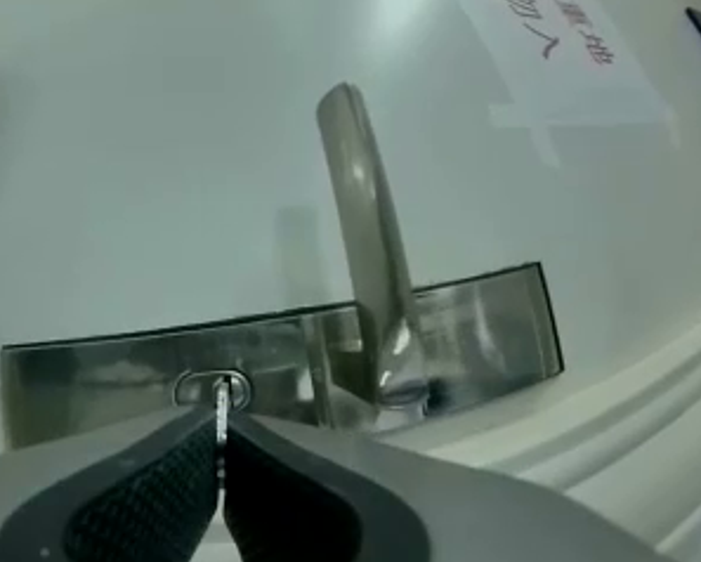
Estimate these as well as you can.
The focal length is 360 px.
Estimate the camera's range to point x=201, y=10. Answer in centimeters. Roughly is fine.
Roughly 21 centimeters from the viewpoint.
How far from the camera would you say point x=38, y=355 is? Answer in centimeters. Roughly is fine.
About 15 centimeters from the camera.
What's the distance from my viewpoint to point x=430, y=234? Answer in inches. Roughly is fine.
It's roughly 9 inches from the lens.
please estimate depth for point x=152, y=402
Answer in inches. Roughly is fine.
Maybe 6 inches.
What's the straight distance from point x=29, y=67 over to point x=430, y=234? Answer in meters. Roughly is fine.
About 0.32 meters apart.
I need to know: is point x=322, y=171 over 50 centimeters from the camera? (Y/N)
N
